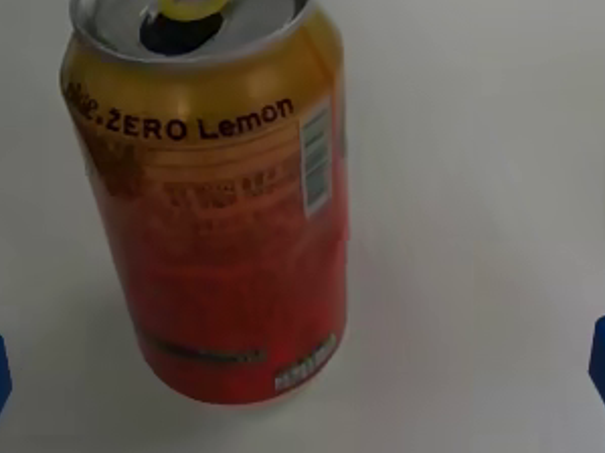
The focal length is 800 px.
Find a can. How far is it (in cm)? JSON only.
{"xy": [209, 118], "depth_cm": 16.6}
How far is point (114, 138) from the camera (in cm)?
17.1
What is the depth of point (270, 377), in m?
0.23
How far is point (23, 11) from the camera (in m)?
0.42
